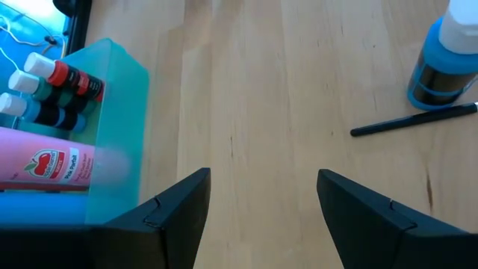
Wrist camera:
Subtracting the camera distance of the green paint bottle at pixel (x=30, y=84) from that of the blue paint bottle at pixel (x=445, y=72), is the result positive or negative?
negative

Which sideways direction, left or right, would not bring the gripper nearer to the blue paint bottle at pixel (x=445, y=72) as the camera sees it?
left

With the camera held level facing north, which way from centre lies the blue paint bottle at pixel (x=445, y=72), west or east?
east

If the true camera distance of the blue paint bottle at pixel (x=445, y=72) were mistakenly recorded as the distance of the green paint bottle at pixel (x=30, y=84), would the recorded value for the green paint bottle at pixel (x=30, y=84) be too high or too low?
too low

If you covered the half of the photo that does show the green paint bottle at pixel (x=30, y=84), which half would stay visible, right or left?
right

To shove the green paint bottle at pixel (x=30, y=84) toward the middle of the image, which side of it do you press on, left or right?
left

